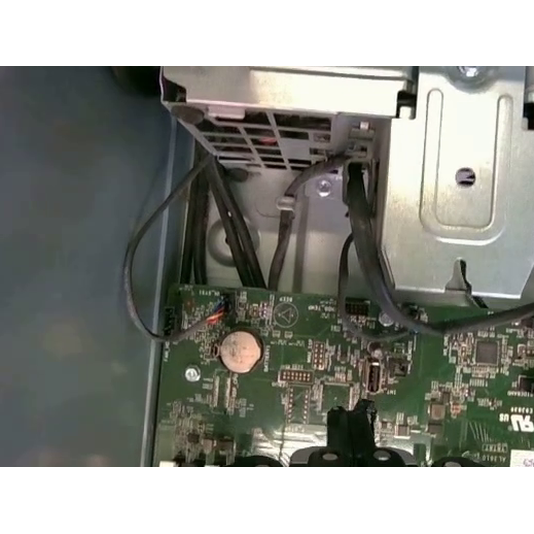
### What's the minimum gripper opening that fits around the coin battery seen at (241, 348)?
2.0 centimeters

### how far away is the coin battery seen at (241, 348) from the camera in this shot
19.9 centimeters

